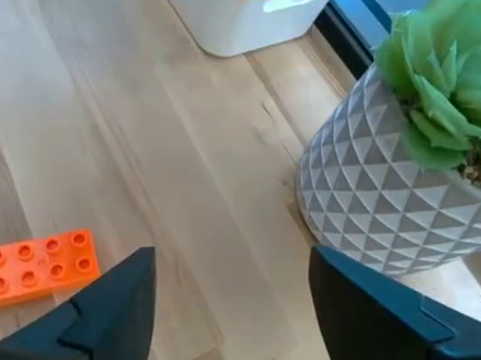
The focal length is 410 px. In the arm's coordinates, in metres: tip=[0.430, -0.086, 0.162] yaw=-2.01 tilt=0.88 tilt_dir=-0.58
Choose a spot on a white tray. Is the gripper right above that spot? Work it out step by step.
White tray: pixel (260, 0)
Going straight down, the gripper lands at: (169, 351)
Offset right in the image: about 0.054 m
Offset up in the image: about 0.250 m
Image right, in the arm's axes = (cos(yaw), sin(yaw)) = (cos(-2.01), sin(-2.01)) = (-0.425, -0.905)
Image up, in the arm's axes = (-sin(yaw), cos(yaw)) = (0.905, -0.425)
Move = offset right * image right + offset up * image up = 0.054 * (-0.425, -0.905) + 0.250 * (0.905, -0.425) = (0.203, -0.155) m
Target = tip + move = (0.430, -0.086) + (0.203, -0.155) = (0.633, -0.241) m
Distance to move = sqrt(0.203^2 + (-0.155)^2) = 0.255 m
Lined up (within 0.02 m)? 0.255 >= 0.02, so no
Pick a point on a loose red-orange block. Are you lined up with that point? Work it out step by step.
Loose red-orange block: pixel (42, 265)
Going straight down, the gripper lands at: (169, 351)
Offset right in the image: about -0.081 m
Offset up in the image: about 0.043 m
Image right, in the arm's axes = (cos(yaw), sin(yaw)) = (cos(-2.01), sin(-2.01)) = (-0.425, -0.905)
Image up, in the arm's axes = (-sin(yaw), cos(yaw)) = (0.905, -0.425)
Move = offset right * image right + offset up * image up = -0.081 * (-0.425, -0.905) + 0.043 * (0.905, -0.425) = (0.073, 0.055) m
Target = tip + move = (0.430, -0.086) + (0.073, 0.055) = (0.503, -0.031) m
Distance to move = sqrt(0.073^2 + 0.055^2) = 0.091 m
Lined up (within 0.02 m)? 0.091 >= 0.02, so no
